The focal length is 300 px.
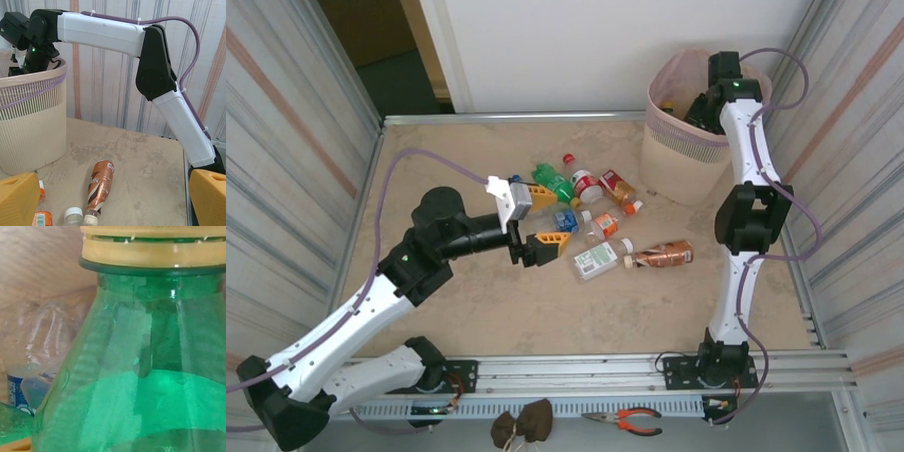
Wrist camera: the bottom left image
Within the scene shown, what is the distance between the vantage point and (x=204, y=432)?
0.193 ft

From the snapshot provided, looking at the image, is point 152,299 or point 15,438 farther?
point 15,438

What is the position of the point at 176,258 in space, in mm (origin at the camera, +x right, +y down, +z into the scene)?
(13, -17, 60)

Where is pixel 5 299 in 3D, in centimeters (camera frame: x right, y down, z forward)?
(-6.1, -2.2, 18.2)

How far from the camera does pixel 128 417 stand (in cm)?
6.1

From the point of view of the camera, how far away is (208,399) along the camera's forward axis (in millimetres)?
61

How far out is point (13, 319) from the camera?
19.4cm

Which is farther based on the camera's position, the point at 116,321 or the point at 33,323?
the point at 33,323

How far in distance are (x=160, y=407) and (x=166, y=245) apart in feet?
0.108

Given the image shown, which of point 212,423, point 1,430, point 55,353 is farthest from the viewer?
point 55,353

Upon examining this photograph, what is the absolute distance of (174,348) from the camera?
62 mm

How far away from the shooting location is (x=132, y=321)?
0.211 feet

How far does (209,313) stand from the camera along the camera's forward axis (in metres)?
0.065

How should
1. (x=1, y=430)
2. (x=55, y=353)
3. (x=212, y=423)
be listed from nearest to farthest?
(x=212, y=423) → (x=1, y=430) → (x=55, y=353)

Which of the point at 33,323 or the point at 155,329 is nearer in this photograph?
the point at 155,329

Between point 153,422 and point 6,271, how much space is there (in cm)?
13.1

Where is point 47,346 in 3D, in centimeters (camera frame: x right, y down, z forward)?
(-3.8, 0.5, 18.4)

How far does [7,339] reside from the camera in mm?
195

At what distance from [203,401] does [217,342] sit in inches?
0.54

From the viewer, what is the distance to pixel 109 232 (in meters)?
0.063
